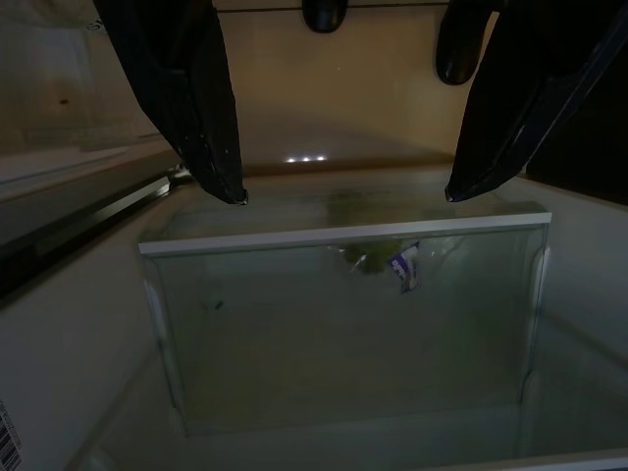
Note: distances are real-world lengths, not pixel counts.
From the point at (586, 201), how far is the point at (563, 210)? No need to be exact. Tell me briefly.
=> ~1 inch
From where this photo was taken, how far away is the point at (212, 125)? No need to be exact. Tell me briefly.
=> That's 3 inches.
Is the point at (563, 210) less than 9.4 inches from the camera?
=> no
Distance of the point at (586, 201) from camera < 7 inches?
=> no
